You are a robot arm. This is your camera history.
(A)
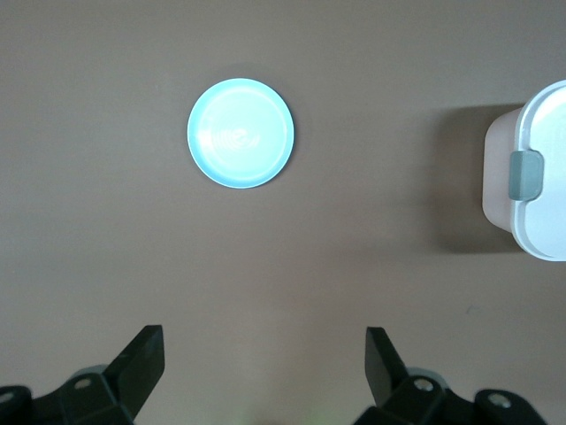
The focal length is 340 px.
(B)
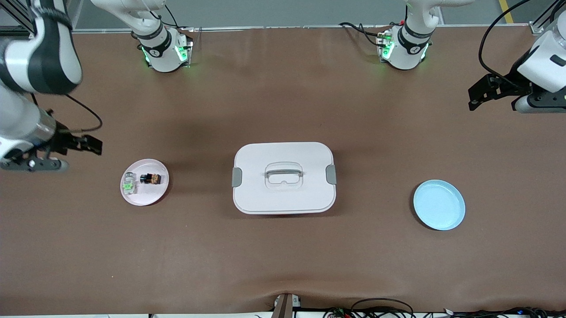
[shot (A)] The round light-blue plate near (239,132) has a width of 186 millimetres.
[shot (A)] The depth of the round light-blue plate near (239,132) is 599 millimetres.
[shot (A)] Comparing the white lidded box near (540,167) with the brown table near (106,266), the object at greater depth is the brown table.
